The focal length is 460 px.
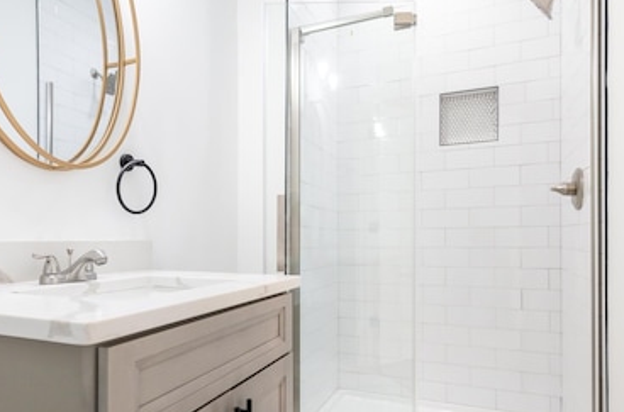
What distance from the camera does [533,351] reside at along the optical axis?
2.45 metres

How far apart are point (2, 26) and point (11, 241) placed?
1.64 feet

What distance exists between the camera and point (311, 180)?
2.12 m

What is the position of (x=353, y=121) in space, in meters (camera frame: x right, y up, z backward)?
(0.19, 0.39, -2.24)

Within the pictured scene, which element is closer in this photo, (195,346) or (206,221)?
(195,346)

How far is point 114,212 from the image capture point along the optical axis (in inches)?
55.1

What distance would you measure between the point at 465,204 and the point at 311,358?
4.05 ft

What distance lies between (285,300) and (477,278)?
1.68 metres

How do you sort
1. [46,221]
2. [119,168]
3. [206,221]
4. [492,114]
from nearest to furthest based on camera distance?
[46,221] < [119,168] < [206,221] < [492,114]

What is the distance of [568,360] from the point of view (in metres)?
2.22

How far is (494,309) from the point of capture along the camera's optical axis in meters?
2.53

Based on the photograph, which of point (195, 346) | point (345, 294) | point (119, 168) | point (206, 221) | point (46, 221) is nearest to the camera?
point (195, 346)

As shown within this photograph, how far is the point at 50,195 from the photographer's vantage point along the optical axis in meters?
1.17

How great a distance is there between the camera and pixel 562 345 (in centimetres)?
239

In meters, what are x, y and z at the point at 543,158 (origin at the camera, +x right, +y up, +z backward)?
(1.19, 0.23, -2.51)

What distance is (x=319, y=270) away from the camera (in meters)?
2.15

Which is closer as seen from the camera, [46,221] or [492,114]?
[46,221]

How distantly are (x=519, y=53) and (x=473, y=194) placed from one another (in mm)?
765

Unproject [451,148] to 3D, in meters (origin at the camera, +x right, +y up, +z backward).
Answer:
(0.77, 0.31, -2.68)

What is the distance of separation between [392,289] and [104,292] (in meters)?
1.37

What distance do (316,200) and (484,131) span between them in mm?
1106

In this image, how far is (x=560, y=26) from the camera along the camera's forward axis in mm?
2496

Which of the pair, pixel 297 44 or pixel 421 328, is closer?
pixel 297 44
